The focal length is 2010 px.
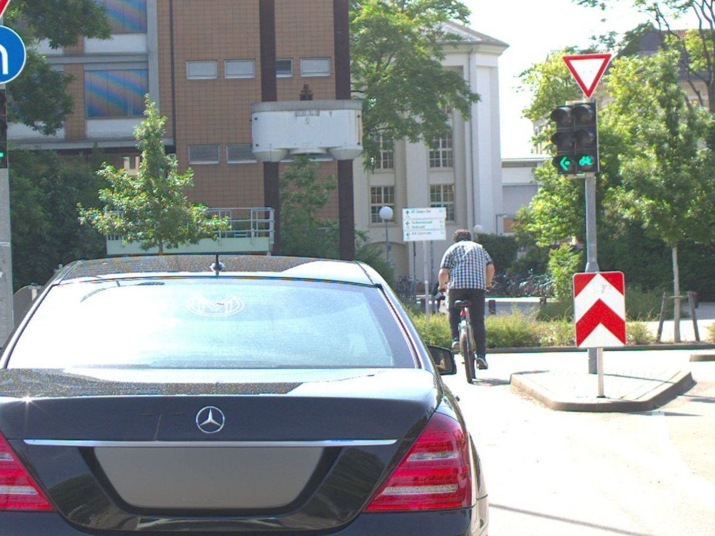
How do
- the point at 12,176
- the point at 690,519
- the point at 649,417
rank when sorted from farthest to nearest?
the point at 12,176
the point at 649,417
the point at 690,519

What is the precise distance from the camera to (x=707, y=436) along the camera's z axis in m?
17.4

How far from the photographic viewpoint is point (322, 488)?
19.7 feet

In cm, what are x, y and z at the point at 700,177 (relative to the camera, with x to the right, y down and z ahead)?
(770, -202, 4550)

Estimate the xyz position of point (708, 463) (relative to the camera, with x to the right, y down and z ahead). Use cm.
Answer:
(262, 146, 1517)

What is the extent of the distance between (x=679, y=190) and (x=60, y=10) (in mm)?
27354

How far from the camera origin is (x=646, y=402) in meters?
20.0

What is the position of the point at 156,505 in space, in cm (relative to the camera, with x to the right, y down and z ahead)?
(-60, 71, 599)

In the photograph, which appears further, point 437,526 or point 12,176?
point 12,176

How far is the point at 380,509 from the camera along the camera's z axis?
6000 mm

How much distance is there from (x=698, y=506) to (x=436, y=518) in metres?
6.89

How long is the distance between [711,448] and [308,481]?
10.8 meters

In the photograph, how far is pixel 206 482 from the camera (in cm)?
596

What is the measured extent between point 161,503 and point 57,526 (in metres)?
0.33

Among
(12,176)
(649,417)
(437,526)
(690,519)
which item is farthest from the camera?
(12,176)

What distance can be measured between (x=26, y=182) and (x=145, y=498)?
5581 centimetres

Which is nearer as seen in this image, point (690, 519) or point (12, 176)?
point (690, 519)

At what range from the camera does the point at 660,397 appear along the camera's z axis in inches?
810

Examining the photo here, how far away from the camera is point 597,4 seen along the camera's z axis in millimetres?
75307

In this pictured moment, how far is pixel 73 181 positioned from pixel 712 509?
5549 cm

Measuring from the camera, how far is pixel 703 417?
1936 cm

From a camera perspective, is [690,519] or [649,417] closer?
[690,519]

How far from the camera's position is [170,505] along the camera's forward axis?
236 inches
